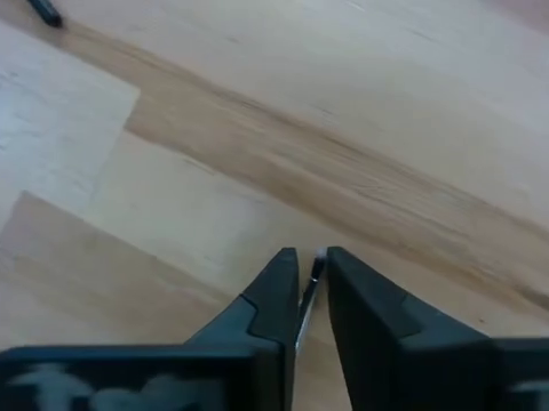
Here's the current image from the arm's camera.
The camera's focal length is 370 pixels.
Question: From this vantage point, how far off is the thin brush at [313, 274]?
A) 18.1 inches
B) 8.8 inches
C) 4.3 inches
Answer: C

Question: Quick one: the point at [170, 203] nearer the lens than the point at [380, 296]?
A) No
B) Yes
Answer: A

Question: So how far away from us is the point at [435, 26] in this picture?
A) 2.4 inches
B) 4.2 inches
C) 0.8 inches
D) 1.4 inches
Answer: B

Question: Identify whichever of the point at [144, 300] and the point at [363, 365] lies farther from the camera.
A) the point at [144, 300]
B) the point at [363, 365]
Answer: A

Question: What distance separates the point at [299, 156] from the camera?
A) 4.3 inches
B) 2.9 inches
Answer: A

Question: Give me the depth of the point at [253, 187].
A) 2.3 inches
B) 4.3 inches
Answer: B

